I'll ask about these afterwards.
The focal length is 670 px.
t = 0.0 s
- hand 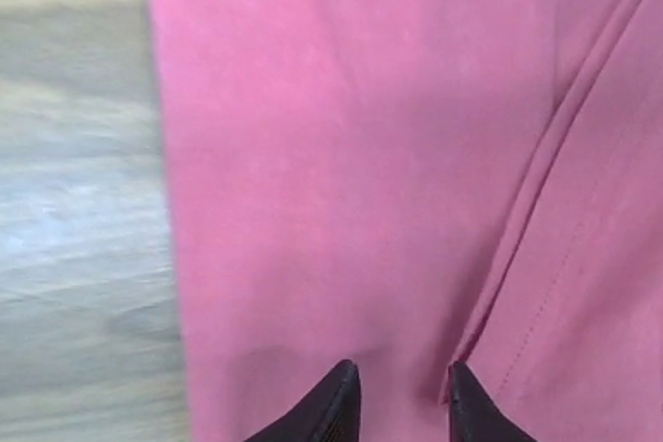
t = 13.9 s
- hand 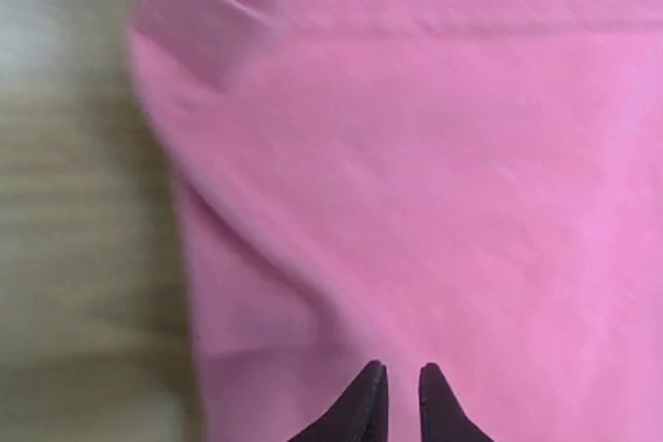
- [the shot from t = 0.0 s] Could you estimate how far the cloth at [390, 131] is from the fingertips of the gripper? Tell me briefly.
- 66 mm.
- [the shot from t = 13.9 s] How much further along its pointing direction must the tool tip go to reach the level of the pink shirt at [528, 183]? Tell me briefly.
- Estimated 67 mm.
